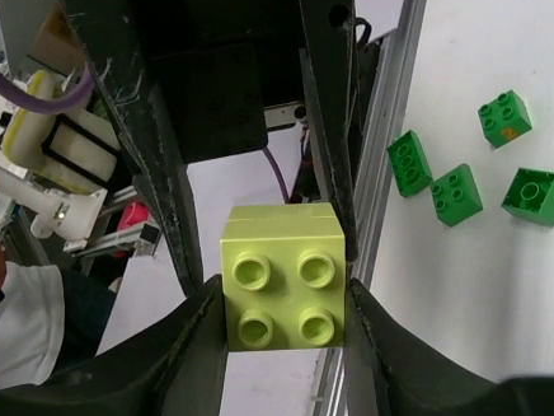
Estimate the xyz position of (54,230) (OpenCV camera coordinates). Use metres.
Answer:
(-0.502, 0.053, 1.154)

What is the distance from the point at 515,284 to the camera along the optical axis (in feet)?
1.097

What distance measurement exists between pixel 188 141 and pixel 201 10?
5.4cm

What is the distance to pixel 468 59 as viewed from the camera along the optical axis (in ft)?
1.547

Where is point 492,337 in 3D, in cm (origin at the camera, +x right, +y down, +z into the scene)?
(14.9, 9.0, 33.0)

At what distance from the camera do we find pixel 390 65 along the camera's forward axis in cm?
57.1

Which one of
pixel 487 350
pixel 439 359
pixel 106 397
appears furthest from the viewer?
pixel 487 350

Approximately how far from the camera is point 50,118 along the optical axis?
213.9cm

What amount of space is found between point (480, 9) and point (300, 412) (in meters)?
0.425

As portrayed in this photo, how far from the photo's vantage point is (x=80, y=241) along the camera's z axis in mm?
1139

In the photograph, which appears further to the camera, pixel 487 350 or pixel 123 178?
pixel 123 178

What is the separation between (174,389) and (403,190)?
394 millimetres

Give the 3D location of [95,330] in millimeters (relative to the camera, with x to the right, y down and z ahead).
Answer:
(-420, 285, 1171)

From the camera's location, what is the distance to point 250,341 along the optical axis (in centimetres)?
12.8

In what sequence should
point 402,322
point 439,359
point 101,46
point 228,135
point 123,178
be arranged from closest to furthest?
point 439,359, point 101,46, point 228,135, point 402,322, point 123,178

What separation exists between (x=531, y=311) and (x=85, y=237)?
1.011 metres

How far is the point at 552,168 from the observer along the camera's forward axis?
0.349 meters

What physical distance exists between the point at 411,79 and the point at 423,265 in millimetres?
224

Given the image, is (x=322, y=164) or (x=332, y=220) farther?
(x=322, y=164)

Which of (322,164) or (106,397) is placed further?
(322,164)

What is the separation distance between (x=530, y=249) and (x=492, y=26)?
240mm

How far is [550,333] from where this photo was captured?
0.300m

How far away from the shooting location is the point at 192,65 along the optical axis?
194 mm
